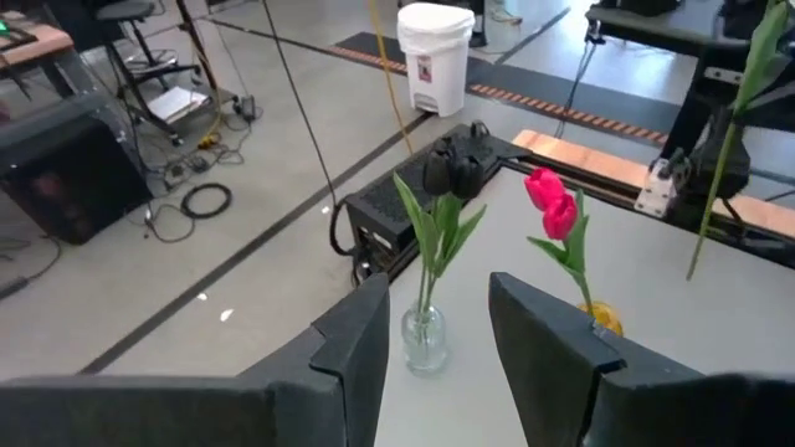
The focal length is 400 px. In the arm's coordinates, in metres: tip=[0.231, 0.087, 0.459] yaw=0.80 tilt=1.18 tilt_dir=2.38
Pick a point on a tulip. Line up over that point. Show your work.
Tulip: pixel (542, 181)
Spot straight below the gripper: below the picture
Offset right in the picture ≈ 0.122 m
Offset up in the picture ≈ 0.247 m
Picture right, in the arm's axes = (cos(yaw), sin(yaw)) = (cos(0.80), sin(0.80)) = (0.697, 0.717)
Picture up, in the arm's axes = (-sin(yaw), cos(yaw)) = (-0.717, 0.697)
Move = offset right × picture right + offset up × picture up = 0.122 × (0.697, 0.717) + 0.247 × (-0.717, 0.697) = (-0.092, 0.260) m
Target = tip + move = (0.231, 0.087) + (-0.092, 0.260) = (0.139, 0.347) m
Length of the move = √((-0.092)² + 0.260²) = 0.276 m
Lined up to begin with (within 0.02 m)? 0.276 ≥ 0.02, so no
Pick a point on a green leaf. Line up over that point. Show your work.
Green leaf: pixel (550, 248)
Spot straight below the gripper: below the picture
Offset right in the picture ≈ 0.140 m
Offset up in the picture ≈ 0.226 m
Picture right, in the arm's axes = (cos(yaw), sin(yaw)) = (cos(0.80), sin(0.80)) = (0.697, 0.717)
Picture up, in the arm's axes = (-sin(yaw), cos(yaw)) = (-0.717, 0.697)
Move = offset right × picture right + offset up × picture up = 0.140 × (0.697, 0.717) + 0.226 × (-0.717, 0.697) = (-0.064, 0.258) m
Target = tip + move = (0.231, 0.087) + (-0.064, 0.258) = (0.167, 0.345) m
Length of the move = √((-0.064)² + 0.258²) = 0.266 m
Lined up to begin with (within 0.02 m)? 0.266 ≥ 0.02, so no
